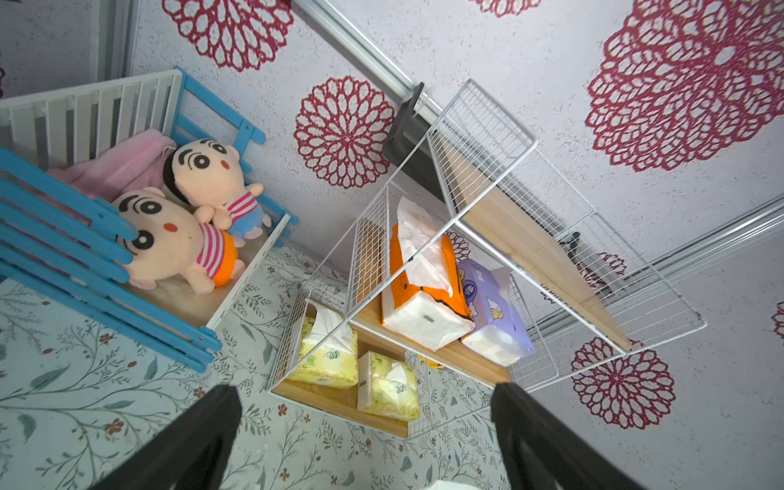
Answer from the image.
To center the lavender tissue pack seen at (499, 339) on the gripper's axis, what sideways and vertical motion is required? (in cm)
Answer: right 18.2 cm, down 20.6 cm
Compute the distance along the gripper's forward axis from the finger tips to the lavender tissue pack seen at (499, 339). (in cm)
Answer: 23.0 cm
